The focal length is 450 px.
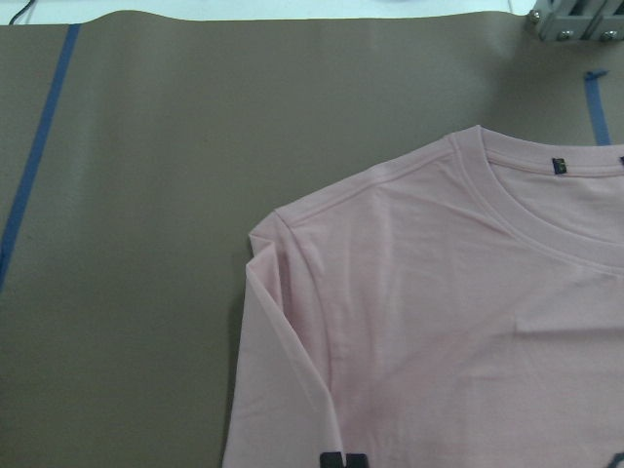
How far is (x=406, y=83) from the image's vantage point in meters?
0.34

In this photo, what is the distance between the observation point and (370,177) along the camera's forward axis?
0.30m

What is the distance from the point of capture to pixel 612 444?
239mm

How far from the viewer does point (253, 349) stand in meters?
0.25

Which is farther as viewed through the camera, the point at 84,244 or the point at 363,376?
the point at 84,244

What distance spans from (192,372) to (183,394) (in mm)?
12

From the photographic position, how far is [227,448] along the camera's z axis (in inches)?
9.63

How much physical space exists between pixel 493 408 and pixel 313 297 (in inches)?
4.59

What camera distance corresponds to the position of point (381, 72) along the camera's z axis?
340mm

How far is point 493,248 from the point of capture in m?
0.28

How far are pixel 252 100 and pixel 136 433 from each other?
0.756 ft

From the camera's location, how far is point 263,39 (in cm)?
35.6

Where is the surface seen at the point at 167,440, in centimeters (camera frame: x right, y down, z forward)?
(-7.9, 11.1, 24.7)

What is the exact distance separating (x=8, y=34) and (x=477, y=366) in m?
0.43

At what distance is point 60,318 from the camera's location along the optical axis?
10.81 inches

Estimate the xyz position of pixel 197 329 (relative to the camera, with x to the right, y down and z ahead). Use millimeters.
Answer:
(-68, 55, 270)

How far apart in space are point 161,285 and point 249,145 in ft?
0.37

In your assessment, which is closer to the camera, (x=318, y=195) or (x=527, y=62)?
(x=318, y=195)

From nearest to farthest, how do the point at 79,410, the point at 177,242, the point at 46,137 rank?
1. the point at 79,410
2. the point at 177,242
3. the point at 46,137

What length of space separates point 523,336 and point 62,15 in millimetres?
578

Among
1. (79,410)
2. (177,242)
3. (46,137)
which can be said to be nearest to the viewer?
(79,410)

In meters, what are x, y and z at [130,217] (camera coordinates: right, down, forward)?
(-0.120, -0.012, 0.299)
